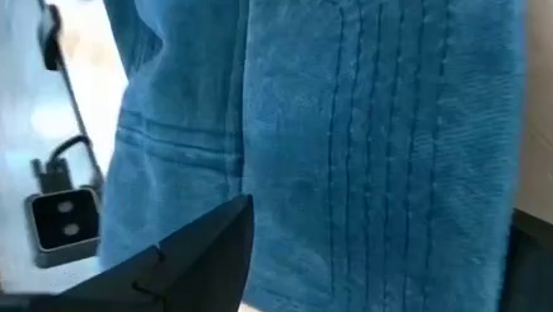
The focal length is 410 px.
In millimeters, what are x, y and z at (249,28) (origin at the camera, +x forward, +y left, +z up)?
(119, 8, 37)

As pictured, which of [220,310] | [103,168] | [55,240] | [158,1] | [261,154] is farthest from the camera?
[103,168]

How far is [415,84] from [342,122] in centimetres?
1.9

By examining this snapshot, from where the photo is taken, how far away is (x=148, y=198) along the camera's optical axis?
13.9 cm

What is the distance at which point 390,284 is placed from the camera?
0.308ft

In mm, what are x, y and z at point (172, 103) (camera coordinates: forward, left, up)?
(129, 32, 16)

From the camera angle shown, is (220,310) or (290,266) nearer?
(220,310)

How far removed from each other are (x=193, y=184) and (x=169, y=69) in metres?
0.036

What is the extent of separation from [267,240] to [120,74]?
0.224m

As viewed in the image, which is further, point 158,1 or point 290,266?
point 158,1

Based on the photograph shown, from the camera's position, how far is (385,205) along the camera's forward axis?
9.1 centimetres

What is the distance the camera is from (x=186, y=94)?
0.127m

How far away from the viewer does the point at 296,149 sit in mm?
104

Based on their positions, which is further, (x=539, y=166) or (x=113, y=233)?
(x=113, y=233)

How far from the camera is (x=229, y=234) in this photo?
0.086m

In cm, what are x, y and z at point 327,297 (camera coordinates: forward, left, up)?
(10.7, -1.3, -3.7)

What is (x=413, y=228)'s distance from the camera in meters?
0.087

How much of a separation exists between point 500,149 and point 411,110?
0.064 ft

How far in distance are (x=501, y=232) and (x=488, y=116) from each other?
0.89 inches

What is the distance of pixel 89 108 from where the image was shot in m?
0.347

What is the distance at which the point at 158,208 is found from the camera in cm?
13.5

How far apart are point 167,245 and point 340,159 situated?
0.141ft

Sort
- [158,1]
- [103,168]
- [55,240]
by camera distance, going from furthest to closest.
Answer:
[103,168]
[55,240]
[158,1]
